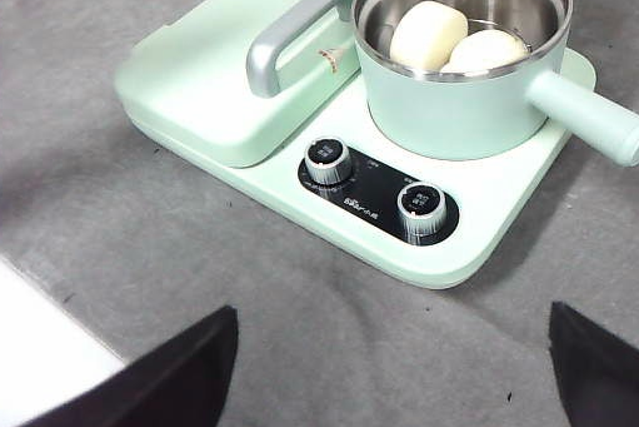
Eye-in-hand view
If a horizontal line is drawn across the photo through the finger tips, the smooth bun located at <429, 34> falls above it.
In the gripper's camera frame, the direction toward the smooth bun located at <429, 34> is up.
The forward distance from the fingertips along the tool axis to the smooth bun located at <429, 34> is 12.7 in.
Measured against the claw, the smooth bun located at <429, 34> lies right.
